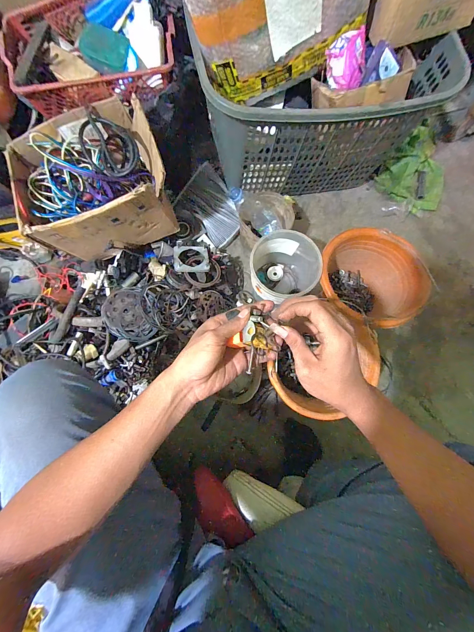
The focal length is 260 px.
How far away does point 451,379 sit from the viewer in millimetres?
754

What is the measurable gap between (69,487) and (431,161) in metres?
1.200

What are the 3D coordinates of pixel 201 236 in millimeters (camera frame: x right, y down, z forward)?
(-105, -236, 786)

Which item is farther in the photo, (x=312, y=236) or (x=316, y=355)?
(x=312, y=236)

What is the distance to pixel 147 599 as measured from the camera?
1.094ft

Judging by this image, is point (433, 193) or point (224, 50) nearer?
point (224, 50)

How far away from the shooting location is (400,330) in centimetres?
75.4

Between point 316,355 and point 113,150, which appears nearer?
point 316,355

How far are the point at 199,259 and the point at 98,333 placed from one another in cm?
30.7

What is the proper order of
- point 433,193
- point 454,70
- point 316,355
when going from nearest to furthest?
point 316,355, point 454,70, point 433,193

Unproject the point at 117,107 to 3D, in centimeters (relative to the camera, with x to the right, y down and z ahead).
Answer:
(-25.5, -44.4, 56.1)

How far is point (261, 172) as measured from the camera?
687 mm

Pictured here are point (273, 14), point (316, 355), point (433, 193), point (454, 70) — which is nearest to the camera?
point (316, 355)

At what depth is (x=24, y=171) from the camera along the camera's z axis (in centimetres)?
56.0

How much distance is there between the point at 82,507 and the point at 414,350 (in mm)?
832

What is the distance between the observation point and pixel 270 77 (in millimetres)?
561

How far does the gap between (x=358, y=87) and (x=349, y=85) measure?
0.83 inches

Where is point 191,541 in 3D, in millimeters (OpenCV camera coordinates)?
(-70, 349, 408)

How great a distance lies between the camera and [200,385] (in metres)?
0.322

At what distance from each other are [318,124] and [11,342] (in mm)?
867

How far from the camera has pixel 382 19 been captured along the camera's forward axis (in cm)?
52.3

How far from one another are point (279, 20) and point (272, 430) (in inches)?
33.67

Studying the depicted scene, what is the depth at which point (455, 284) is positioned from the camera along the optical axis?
0.824 meters
